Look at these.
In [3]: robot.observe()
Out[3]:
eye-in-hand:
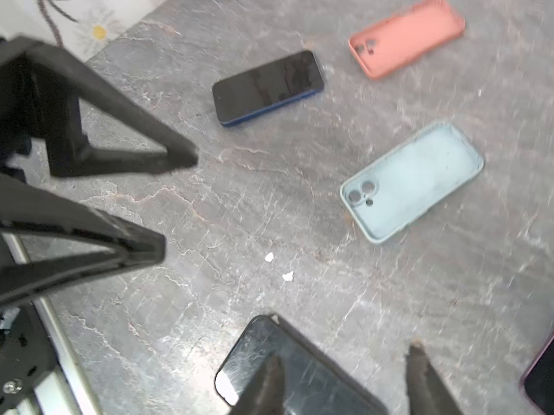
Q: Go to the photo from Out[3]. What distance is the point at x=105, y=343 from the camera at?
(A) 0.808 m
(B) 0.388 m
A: (B)
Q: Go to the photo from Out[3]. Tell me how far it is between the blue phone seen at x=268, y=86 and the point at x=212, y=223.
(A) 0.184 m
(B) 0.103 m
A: (A)
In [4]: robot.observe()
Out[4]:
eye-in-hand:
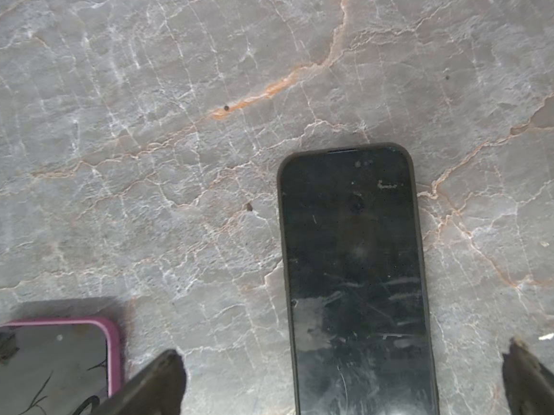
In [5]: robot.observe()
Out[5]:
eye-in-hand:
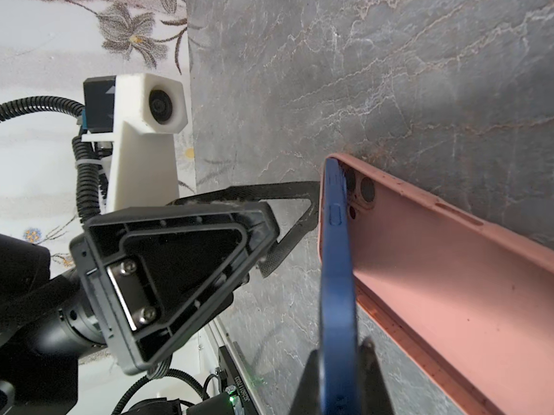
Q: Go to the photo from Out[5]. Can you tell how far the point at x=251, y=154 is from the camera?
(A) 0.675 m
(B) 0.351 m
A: (B)
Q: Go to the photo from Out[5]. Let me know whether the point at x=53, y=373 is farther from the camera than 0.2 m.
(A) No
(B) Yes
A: (B)
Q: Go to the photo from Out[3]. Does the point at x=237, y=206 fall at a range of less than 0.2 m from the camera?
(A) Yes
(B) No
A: (B)
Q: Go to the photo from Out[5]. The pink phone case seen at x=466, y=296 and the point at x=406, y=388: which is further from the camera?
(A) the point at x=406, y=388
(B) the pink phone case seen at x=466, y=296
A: (A)
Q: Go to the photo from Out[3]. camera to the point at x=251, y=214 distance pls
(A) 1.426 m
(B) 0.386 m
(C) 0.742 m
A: (B)
